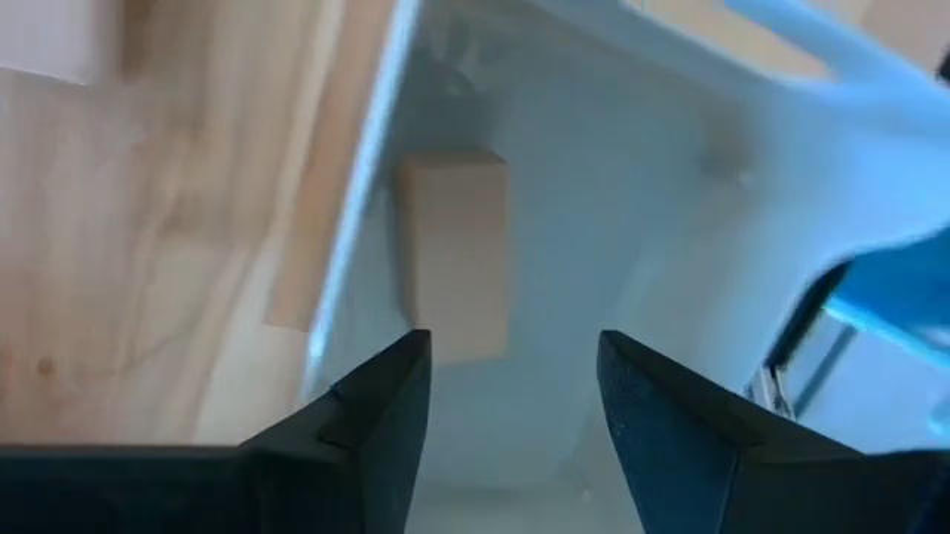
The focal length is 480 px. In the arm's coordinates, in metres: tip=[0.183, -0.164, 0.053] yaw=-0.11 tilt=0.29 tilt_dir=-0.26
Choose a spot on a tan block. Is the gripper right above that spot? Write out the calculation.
Tan block: at (454, 257)
Where the gripper would land: (470, 280)
Offset right in the image ≈ -0.004 m
Offset up in the image ≈ 0.009 m
Image right, in the arm's axes = (cos(yaw), sin(yaw)) = (cos(-0.11), sin(-0.11)) = (0.994, -0.110)
Image up, in the arm's axes = (-sin(yaw), cos(yaw)) = (0.110, 0.994)
Move = offset right · image right + offset up · image up = -0.004 · (0.994, -0.110) + 0.009 · (0.110, 0.994) = (-0.003, 0.009) m
Target = tip + move = (0.183, -0.164) + (-0.003, 0.009) = (0.180, -0.155) m
Length of the move = √((-0.003)² + 0.009²) = 0.009 m
Lined up (within 0.02 m)? 0.009 < 0.02, so yes
